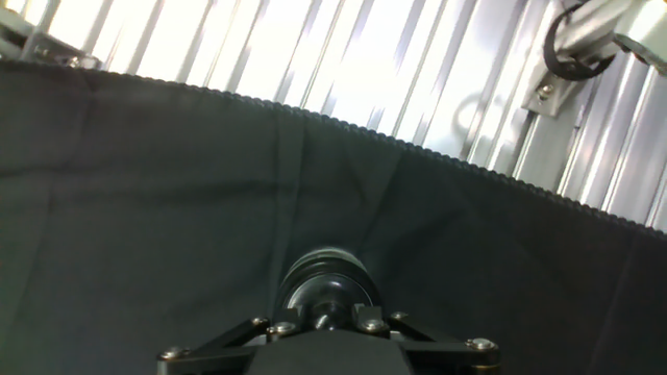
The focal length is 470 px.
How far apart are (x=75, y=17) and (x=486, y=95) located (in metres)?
0.34

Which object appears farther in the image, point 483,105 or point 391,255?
point 483,105

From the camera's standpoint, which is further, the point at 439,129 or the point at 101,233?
the point at 439,129

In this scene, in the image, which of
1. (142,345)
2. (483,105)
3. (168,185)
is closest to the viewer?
(142,345)

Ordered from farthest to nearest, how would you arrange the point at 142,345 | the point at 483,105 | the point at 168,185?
the point at 483,105 → the point at 168,185 → the point at 142,345

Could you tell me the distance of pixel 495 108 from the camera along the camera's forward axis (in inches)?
15.12

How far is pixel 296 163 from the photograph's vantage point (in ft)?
1.19

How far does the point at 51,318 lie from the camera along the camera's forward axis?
0.35 m

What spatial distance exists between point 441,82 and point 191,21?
0.684 ft

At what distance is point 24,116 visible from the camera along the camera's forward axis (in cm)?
36.1

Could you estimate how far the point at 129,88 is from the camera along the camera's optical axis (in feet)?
1.22

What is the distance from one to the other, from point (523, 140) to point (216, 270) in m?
0.26

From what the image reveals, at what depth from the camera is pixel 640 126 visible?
1.258 feet

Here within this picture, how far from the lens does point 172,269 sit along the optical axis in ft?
1.12

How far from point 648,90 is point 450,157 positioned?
0.17 m

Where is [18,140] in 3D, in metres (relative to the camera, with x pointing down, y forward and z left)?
(-0.033, 0.357, 0.241)

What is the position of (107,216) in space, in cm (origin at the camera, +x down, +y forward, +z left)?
(2.4, 35.2, 17.0)

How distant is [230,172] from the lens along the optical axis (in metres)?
0.36

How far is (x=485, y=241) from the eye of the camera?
14.60 inches

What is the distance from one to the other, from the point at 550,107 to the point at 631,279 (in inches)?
5.88

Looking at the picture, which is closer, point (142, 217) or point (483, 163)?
point (142, 217)

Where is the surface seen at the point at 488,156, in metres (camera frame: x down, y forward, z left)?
(-0.022, 0.382, -0.123)

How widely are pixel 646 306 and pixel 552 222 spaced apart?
3.85 inches
